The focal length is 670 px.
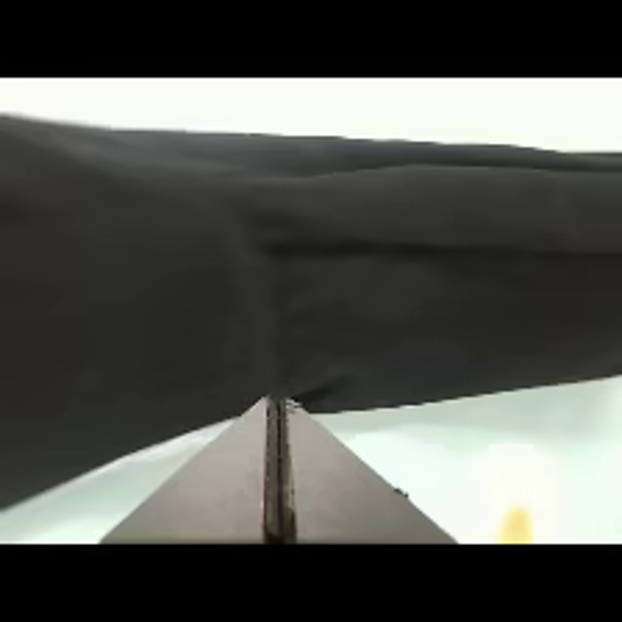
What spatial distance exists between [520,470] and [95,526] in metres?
0.27

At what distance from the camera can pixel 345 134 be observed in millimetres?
388

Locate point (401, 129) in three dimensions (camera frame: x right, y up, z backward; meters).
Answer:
(0.068, 0.119, -0.411)

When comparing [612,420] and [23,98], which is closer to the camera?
[23,98]

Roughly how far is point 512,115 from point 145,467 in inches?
13.21

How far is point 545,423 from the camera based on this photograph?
449 mm

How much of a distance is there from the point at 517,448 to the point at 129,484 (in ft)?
0.83

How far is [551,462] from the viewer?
44.8cm

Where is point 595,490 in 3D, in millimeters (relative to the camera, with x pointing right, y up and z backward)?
(214, -118, -466)

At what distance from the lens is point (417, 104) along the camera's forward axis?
0.42 meters

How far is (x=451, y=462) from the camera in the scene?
40.8 centimetres

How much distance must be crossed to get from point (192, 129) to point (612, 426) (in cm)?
35.8

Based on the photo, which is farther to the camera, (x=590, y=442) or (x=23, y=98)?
(x=590, y=442)

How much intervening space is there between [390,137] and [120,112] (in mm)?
163

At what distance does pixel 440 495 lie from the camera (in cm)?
40.2

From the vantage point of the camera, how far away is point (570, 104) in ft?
1.59

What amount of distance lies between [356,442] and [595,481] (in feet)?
0.66

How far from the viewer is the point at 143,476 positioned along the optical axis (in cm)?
31.9

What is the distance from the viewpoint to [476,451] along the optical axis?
16.47 inches

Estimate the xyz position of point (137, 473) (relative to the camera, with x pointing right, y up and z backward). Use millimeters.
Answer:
(-73, -72, -318)
